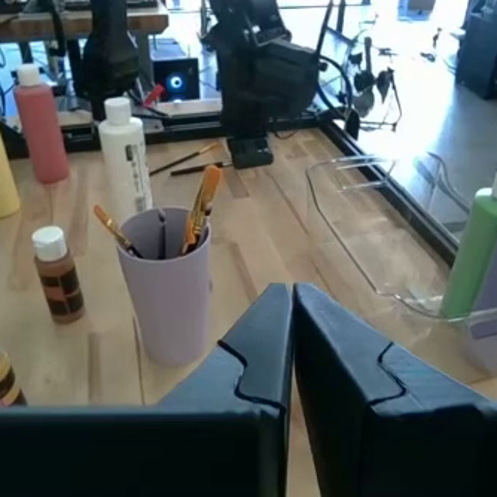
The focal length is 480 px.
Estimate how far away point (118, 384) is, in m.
0.421
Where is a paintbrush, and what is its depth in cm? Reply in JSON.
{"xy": [200, 212], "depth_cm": 38.6}
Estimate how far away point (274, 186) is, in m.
0.702
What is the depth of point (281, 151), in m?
0.798
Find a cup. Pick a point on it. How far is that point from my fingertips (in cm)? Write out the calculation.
Where the fingertips would meet: pixel (300, 310), depth ≈ 10.9 cm
Cup: pixel (165, 281), depth ≈ 37.7 cm
Ahead = object depth - fingertip depth = 37.7 - 10.9 = 26.8 cm
Right of the fingertips ≈ -7.9 cm
Down from the fingertips ≈ 2.4 cm
Distance = √(ahead² + right² + down²) = √(26.8² + (-7.9)² + 2.4²) = 28.0 cm
